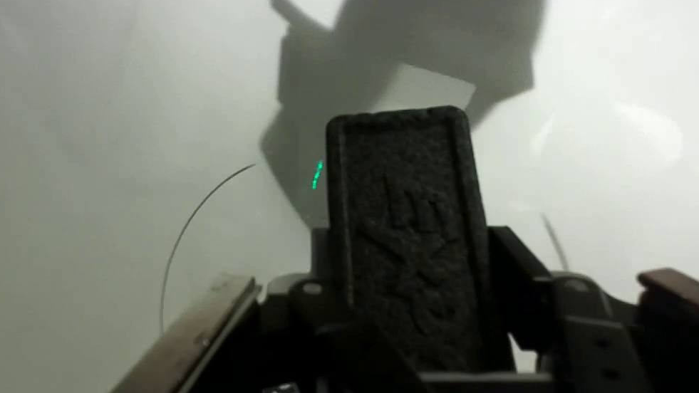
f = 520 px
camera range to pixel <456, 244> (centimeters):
15
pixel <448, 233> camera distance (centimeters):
15
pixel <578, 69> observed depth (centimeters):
40
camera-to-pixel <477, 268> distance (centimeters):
15
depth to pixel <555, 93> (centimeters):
39
